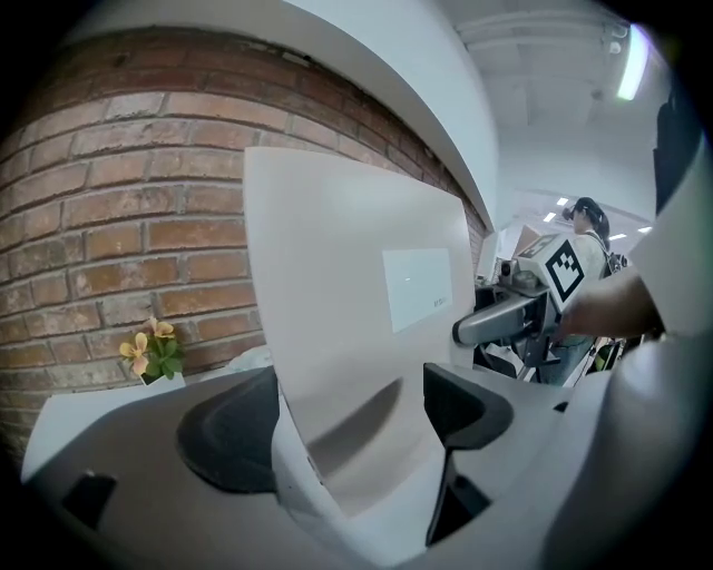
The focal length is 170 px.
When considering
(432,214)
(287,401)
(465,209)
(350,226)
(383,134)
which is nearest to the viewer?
(287,401)

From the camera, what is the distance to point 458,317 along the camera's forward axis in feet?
0.434

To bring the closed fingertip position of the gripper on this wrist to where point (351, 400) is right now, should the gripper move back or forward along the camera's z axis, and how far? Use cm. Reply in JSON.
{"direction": "back", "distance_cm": 2.6}

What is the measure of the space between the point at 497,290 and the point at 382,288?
20.3cm

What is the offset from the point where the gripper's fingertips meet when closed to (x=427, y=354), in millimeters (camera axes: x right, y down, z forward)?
(47, -3, 2)

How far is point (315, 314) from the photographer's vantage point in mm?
76

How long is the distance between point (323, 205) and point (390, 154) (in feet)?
1.789

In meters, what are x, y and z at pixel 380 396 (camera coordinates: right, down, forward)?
(0.018, 0.071, 0.095)

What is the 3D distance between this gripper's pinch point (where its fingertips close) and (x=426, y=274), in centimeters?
7.6

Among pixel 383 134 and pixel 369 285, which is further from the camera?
pixel 383 134

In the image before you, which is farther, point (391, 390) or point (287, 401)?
point (391, 390)

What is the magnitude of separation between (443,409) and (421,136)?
0.743 m

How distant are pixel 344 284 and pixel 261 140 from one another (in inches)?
13.71

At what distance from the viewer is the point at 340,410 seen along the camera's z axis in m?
0.080

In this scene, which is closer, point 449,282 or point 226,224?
point 449,282

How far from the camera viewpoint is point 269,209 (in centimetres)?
6.7

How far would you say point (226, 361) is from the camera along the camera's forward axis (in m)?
0.294

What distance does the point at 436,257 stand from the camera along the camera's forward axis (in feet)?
0.394

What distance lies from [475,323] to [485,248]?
2.511 m

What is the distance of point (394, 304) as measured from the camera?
0.330 feet

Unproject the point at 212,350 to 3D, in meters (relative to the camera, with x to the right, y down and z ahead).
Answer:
(-0.284, 0.132, 0.271)

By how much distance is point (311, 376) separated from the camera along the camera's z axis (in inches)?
2.88

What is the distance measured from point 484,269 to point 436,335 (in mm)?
2491

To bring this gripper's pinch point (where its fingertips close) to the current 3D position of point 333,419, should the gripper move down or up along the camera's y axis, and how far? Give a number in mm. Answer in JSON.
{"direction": "down", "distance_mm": 21}

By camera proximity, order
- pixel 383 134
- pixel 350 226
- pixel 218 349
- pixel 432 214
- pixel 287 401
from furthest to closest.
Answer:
1. pixel 383 134
2. pixel 218 349
3. pixel 432 214
4. pixel 350 226
5. pixel 287 401

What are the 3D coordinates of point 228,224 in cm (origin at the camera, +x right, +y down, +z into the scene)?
(-21.6, -10.8, 24.7)

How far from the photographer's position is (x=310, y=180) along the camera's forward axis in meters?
0.089
